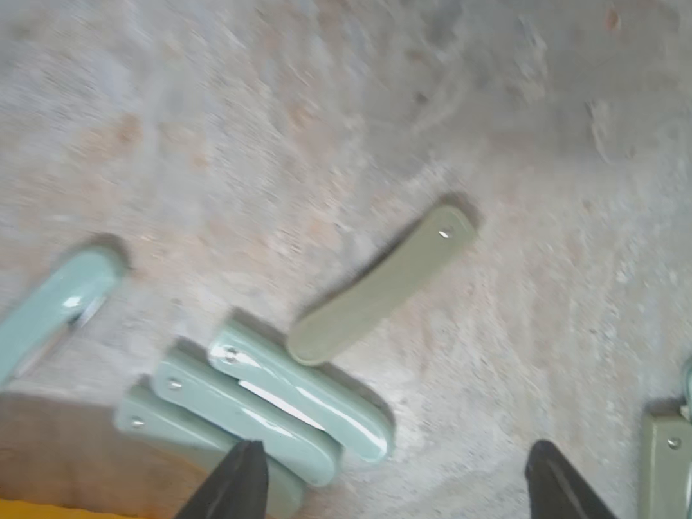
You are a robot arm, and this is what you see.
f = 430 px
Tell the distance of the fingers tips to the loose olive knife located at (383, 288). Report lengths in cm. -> Approximately 11.5 centimetres
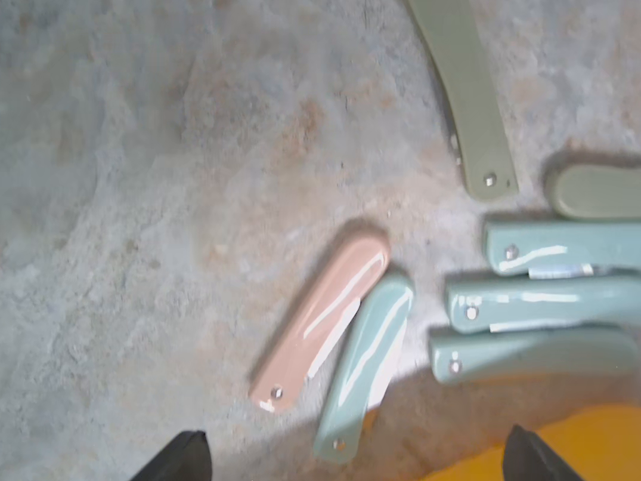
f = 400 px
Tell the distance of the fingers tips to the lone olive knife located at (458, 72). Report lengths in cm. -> Approximately 13.4 centimetres
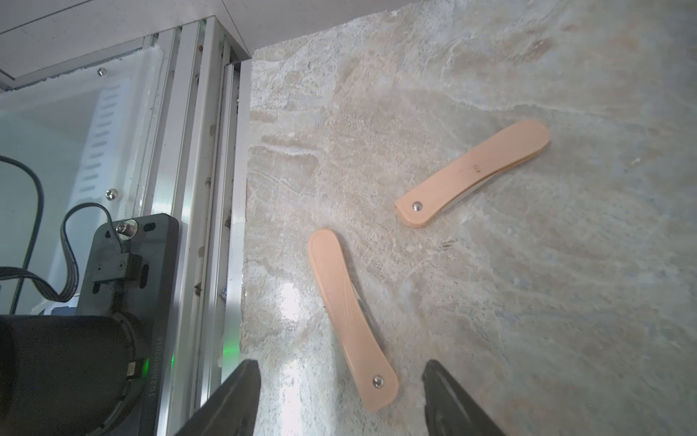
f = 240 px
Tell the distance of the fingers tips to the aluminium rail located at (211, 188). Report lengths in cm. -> Approximately 18.1 centimetres
